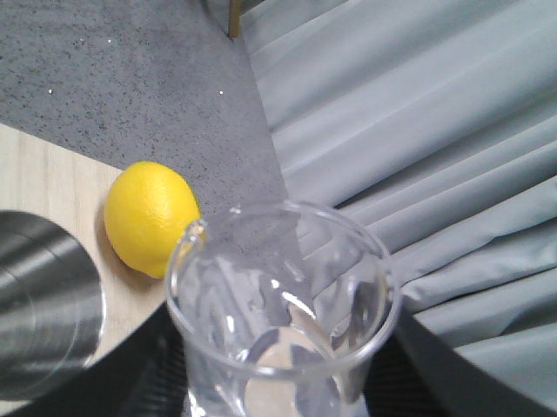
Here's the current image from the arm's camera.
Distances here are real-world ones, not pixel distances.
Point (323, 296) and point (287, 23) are 78.1 cm apart.
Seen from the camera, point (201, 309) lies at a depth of 10.1 cm.
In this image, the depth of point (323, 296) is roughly 11.3 cm.
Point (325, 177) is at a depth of 67.8 cm.
